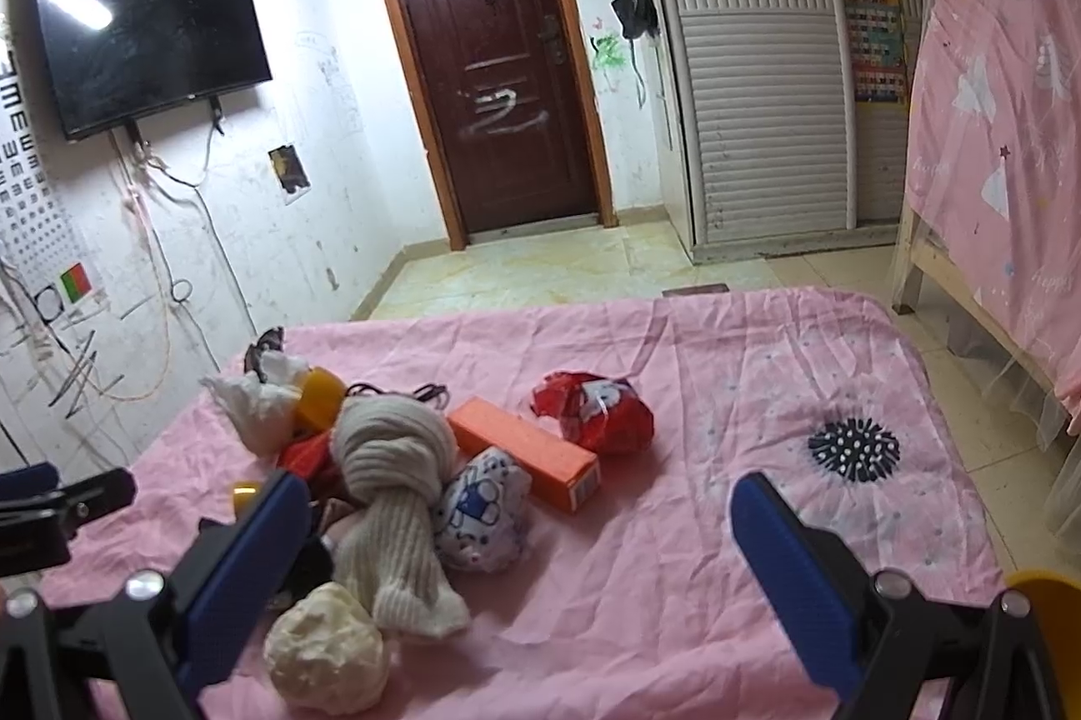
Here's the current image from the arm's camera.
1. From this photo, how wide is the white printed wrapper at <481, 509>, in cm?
4.2 centimetres
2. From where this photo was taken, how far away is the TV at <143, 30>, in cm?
91.0 centimetres
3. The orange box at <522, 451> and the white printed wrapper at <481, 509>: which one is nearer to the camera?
the white printed wrapper
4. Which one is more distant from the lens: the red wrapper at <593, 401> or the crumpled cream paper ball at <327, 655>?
the red wrapper
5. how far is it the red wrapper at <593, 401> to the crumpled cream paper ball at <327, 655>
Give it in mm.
178 millimetres
